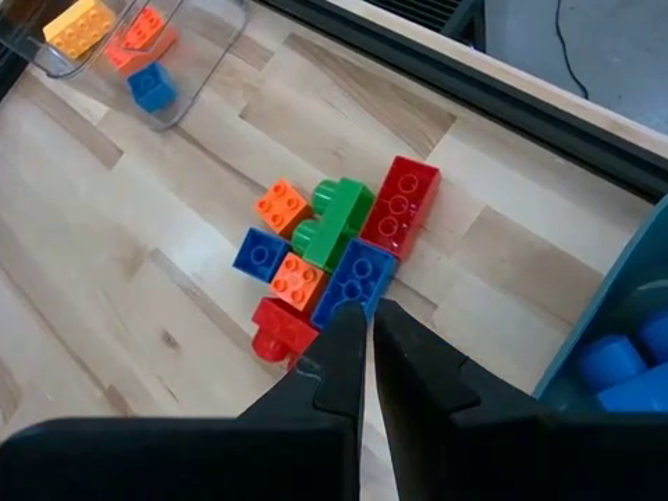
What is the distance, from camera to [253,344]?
1.025 feet

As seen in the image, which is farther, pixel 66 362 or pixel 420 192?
pixel 66 362

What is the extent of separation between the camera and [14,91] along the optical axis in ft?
1.642

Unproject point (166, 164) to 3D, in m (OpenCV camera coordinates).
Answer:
(-0.150, -0.077, 0.404)

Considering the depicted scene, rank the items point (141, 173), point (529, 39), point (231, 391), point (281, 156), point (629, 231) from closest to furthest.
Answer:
point (629, 231)
point (231, 391)
point (281, 156)
point (141, 173)
point (529, 39)

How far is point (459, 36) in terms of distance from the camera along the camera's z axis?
719 millimetres

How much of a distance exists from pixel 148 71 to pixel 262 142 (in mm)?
131

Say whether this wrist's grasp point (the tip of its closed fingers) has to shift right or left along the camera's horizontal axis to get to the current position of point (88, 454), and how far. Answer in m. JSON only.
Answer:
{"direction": "left", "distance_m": 0.029}

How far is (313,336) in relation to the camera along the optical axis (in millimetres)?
289

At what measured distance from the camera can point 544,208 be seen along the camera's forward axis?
0.292 m

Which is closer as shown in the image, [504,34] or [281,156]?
[281,156]

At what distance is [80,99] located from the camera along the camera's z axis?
46.3 cm

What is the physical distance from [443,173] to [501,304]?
0.324 ft

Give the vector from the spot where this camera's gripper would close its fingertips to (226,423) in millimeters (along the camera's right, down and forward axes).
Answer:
(-19, -4, -73)

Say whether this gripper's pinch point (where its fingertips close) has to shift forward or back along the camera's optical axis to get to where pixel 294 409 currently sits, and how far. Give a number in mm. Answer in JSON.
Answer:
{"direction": "back", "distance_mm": 50}

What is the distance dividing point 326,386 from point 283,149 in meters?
0.322

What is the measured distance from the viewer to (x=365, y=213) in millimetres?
311

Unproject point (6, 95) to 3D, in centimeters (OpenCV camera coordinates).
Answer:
(-37.1, -17.5, 50.4)

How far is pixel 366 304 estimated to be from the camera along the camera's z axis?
293mm

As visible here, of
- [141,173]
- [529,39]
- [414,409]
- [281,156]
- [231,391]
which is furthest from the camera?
[529,39]

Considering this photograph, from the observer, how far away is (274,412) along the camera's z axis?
5.8 centimetres

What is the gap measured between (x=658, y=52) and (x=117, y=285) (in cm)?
130.7

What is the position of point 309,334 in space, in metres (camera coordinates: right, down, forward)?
(-0.016, 0.054, 0.290)

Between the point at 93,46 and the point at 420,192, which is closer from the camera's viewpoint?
the point at 420,192

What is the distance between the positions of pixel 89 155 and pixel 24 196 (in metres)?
0.088

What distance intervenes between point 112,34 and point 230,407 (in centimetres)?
37.3

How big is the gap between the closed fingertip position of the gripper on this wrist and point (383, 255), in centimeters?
19.0
